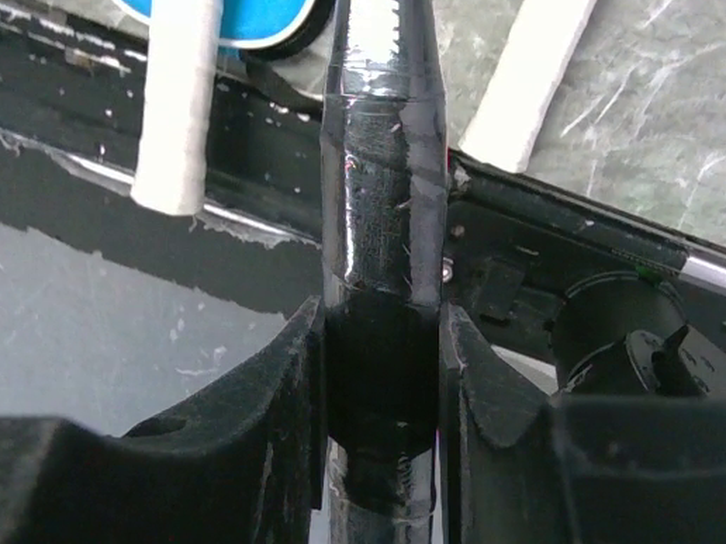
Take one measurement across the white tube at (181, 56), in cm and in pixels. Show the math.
Real size ≈ 2.6 cm
Endpoints: (148, 53), (214, 60)
Apparent size = √((214 − 148)² + (60 − 53)²) = 66 px
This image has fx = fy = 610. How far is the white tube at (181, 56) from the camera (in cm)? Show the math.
Depth = focal length × real size / apparent size = 610 × 2.6 / 66 = 24.0 cm
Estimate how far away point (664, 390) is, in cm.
18.3
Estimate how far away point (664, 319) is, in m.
0.25
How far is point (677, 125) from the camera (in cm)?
26.9
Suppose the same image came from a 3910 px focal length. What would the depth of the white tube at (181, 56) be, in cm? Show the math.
Depth = focal length × real size / apparent size = 3910 × 2.6 / 66 = 154.0 cm
